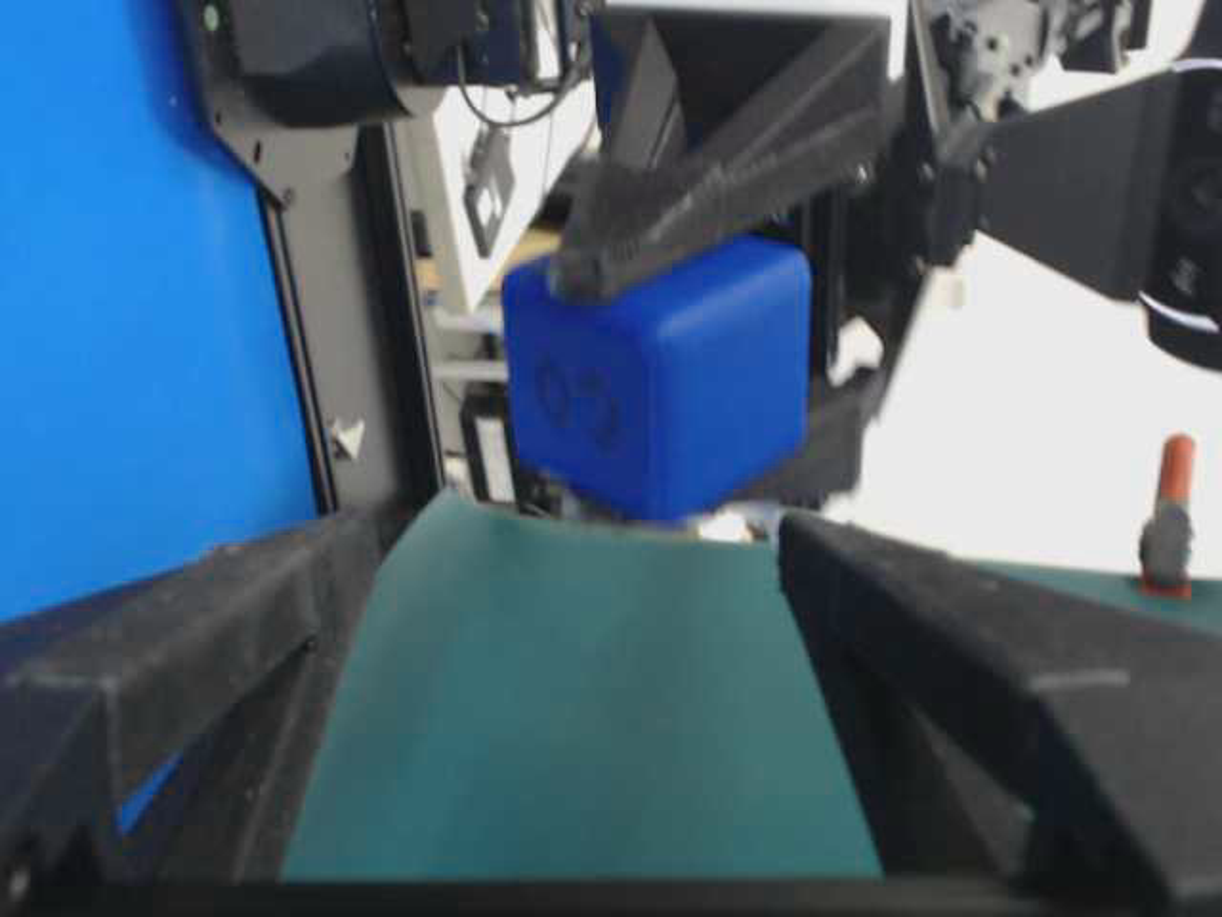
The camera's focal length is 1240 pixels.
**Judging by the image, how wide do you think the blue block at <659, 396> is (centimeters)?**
Close to 5.5 cm.

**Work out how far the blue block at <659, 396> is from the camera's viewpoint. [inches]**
8.0 in, roughly.

